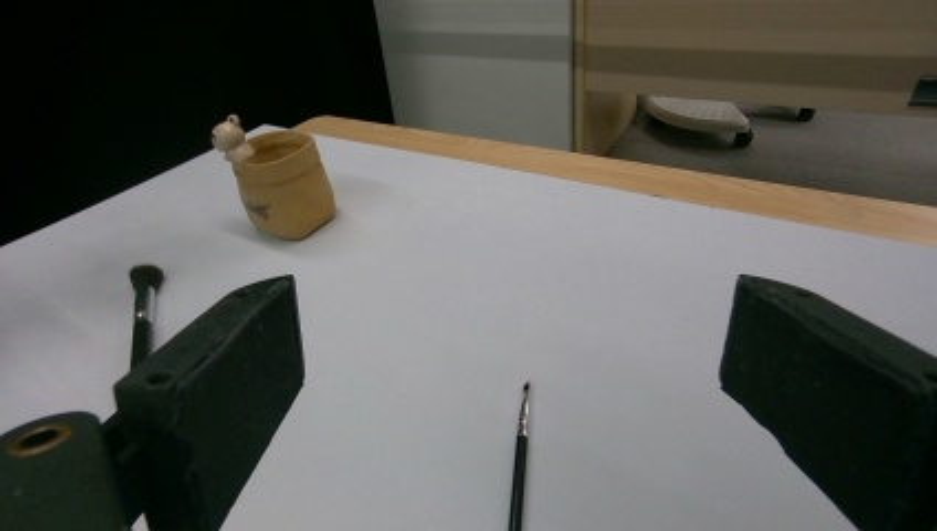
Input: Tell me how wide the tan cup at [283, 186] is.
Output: I'd estimate 7.2 centimeters.
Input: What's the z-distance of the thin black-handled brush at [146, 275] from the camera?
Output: It's about 39.6 centimeters away.
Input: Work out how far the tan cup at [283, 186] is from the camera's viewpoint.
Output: It's roughly 40.3 centimeters from the lens.
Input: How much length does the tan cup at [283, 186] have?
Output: around 10.2 centimeters
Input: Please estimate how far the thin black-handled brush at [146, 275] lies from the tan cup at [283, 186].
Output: approx 13.4 centimeters
